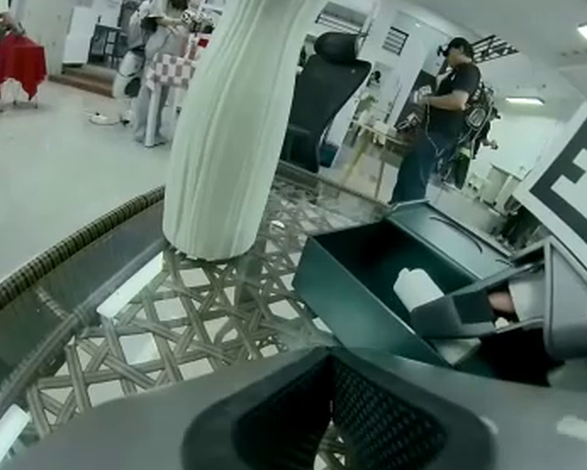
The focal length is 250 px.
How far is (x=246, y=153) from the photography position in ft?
0.60

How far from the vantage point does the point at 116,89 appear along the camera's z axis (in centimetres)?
179.2

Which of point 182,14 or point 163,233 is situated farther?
point 182,14

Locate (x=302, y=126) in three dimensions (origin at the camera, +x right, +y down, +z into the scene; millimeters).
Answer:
(36, -522, 1172)

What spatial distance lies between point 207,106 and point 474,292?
0.21 meters

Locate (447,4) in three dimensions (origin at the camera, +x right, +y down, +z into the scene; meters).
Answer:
(1.809, -2.927, 2.152)

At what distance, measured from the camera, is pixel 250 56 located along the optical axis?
5.88 inches

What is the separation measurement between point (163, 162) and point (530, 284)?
2.22 m

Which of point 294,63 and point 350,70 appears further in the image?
point 350,70

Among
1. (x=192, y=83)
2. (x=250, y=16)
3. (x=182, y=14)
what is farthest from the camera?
(x=182, y=14)

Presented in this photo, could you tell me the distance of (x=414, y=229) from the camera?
25.6 cm

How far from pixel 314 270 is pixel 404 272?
80mm

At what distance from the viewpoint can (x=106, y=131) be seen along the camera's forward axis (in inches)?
81.25

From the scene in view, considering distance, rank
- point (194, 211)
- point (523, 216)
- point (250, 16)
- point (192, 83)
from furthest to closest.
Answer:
point (523, 216) > point (194, 211) > point (192, 83) > point (250, 16)

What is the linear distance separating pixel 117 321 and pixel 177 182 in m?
0.11

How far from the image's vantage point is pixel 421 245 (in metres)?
0.24

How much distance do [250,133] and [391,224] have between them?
0.17 metres

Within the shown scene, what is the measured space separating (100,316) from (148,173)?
1829 millimetres

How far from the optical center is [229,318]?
0.642 feet

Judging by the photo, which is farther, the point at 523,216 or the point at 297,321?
the point at 523,216

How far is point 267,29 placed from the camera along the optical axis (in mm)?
141

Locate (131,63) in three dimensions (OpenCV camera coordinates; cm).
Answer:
(-131.4, -131.2, 165.0)

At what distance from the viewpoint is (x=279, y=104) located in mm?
176
